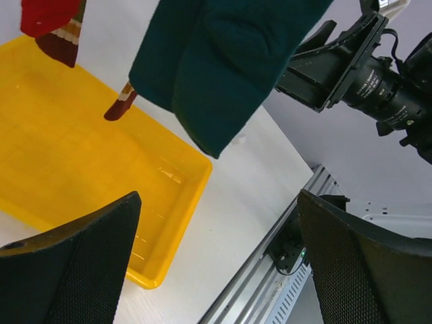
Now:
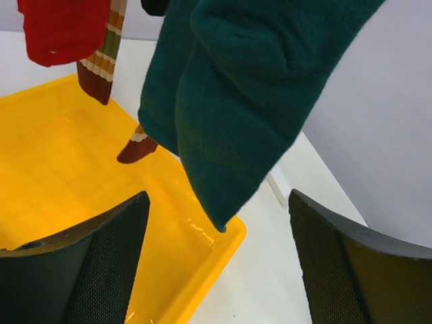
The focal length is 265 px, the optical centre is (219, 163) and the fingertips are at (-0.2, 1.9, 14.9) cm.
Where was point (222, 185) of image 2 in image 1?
[217, 126]
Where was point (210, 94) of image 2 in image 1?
[210, 65]
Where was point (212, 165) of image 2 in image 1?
[209, 111]
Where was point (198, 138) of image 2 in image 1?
[197, 93]
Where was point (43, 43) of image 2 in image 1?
[34, 16]
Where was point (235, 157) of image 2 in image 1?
[228, 106]
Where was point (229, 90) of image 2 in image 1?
[226, 63]
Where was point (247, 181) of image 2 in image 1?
[236, 121]
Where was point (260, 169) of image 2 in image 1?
[246, 112]
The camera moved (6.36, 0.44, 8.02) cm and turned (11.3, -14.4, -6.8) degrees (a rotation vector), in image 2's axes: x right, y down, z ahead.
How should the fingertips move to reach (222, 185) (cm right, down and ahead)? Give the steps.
Match in image 1: (217, 126)
Lens distortion: small
With the camera's turn undone = (217, 126) rotated by (-11.3, 14.4, 6.8) degrees = (286, 182)
Disparity in x = 286 - 222 = 64 px
Pixels from centre = 286 - 219 = 67 px
Depth = (focal length * move right - pixels from centre * move ahead) / disparity = (265 * 6.36 - 67 * 8.02) / 64 = (1685.4 - 537.34) / 64 = 1148.06 / 64 = 17.9 cm
Right of the camera = (x - centre x) * depth / focal length = (222 - 219) * 17.9 / 265 = 0.2 cm
Down from the camera = (y - centre y) * depth / focal length = (185 - 163) * 17.9 / 265 = 1.5 cm
Offset = (right, down, depth) - fingertips = (0.2, 1.5, 17.9) - (-0.2, 1.9, 14.9) = (0.4, -0.4, 3.0) cm
Would the fingertips close on that exact spot? no
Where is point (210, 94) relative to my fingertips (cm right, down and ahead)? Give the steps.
Match in image 1: (210, 65)
Lens distortion: small
With the camera's turn undone = (210, 65) rotated by (-11.3, 14.4, 6.8) degrees = (285, 123)
Disparity in x = 285 - 210 = 75 px
Pixels from centre = 285 - 219 = 66 px
Depth = (focal length * move right - pixels from centre * move ahead) / disparity = (265 * 6.36 - 66 * 8.02) / 75 = (1685.4 - 529.32) / 75 = 1156.08 / 75 = 15.4 cm
Right of the camera = (x - centre x) * depth / focal length = (210 - 219) * 15.4 / 265 = -0.5 cm
Down from the camera = (y - centre y) * depth / focal length = (94 - 163) * 15.4 / 265 = -4.0 cm
Offset = (right, down, depth) - fingertips = (-0.5, -4.0, 15.4) - (-0.2, 1.9, 14.9) = (-0.3, -5.9, 0.5) cm
Would the fingertips close on that exact spot? no
